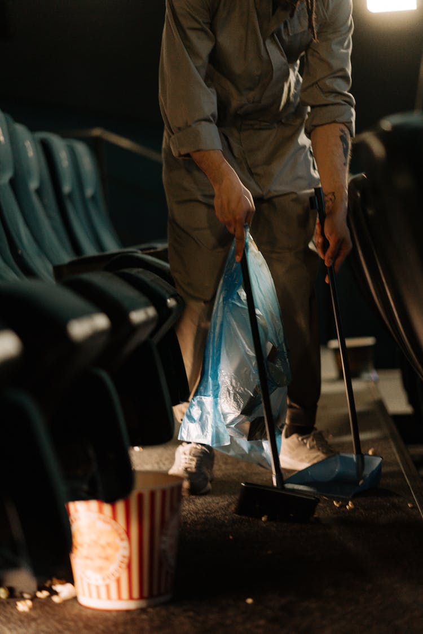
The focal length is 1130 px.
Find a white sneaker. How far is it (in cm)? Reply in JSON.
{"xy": [304, 450], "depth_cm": 319.8}
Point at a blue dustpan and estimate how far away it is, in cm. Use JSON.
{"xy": [338, 464], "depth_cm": 291.7}
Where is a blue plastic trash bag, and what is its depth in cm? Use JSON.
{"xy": [238, 368], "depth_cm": 292.3}
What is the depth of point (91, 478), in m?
2.059
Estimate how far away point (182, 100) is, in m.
2.919
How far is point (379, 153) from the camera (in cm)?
239.7
